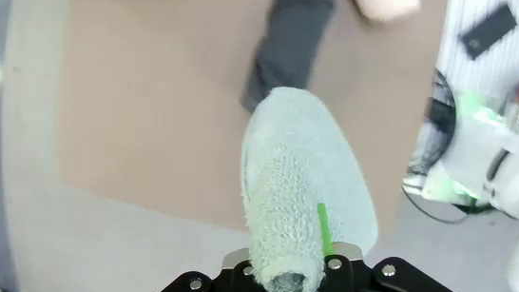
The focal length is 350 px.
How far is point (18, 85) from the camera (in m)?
1.48
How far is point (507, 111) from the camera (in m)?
0.55
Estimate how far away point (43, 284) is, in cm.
175.7
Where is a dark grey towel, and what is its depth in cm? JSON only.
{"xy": [301, 10], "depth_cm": 40.1}
